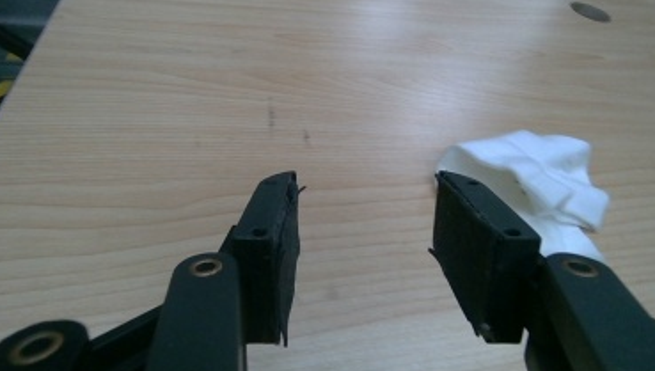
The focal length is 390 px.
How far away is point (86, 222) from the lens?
177 mm

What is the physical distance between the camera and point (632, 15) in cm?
47.6

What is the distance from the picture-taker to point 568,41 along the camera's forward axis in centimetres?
39.3

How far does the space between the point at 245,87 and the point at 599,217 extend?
0.232 m

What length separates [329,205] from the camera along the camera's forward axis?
0.207 metres

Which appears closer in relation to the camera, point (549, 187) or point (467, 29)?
point (549, 187)

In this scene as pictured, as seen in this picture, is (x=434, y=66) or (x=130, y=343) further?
(x=434, y=66)

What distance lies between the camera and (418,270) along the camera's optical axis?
18.9 centimetres

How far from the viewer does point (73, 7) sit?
29.0 cm

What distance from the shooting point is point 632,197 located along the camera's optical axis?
0.250m

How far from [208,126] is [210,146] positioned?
0.056 ft

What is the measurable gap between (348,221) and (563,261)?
0.137 metres

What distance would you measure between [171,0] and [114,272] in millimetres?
249

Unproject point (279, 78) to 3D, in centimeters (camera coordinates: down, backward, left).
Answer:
(-7.5, -27.1, 3.4)

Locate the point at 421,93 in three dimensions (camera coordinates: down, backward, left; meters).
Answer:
(-0.070, -0.289, -0.071)

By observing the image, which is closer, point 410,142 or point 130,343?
point 130,343

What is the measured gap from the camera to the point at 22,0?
4.494 feet

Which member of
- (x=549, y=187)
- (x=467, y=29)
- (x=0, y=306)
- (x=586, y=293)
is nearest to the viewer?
(x=586, y=293)

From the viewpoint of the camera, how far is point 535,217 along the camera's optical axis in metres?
0.206

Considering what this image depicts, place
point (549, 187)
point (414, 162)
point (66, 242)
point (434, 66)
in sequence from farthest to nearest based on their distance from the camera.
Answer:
point (434, 66), point (414, 162), point (549, 187), point (66, 242)

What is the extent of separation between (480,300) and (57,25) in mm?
328

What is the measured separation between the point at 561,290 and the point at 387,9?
0.363 m

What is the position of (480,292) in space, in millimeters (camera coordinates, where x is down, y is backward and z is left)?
(22, -78, -31)
